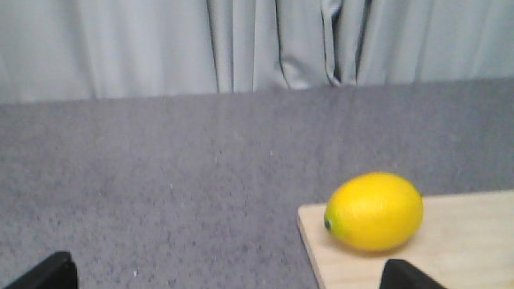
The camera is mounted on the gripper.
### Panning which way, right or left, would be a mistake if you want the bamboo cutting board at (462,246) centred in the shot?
Left.

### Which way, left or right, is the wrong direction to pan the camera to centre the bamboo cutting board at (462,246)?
Left.

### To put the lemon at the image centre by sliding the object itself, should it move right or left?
Left.

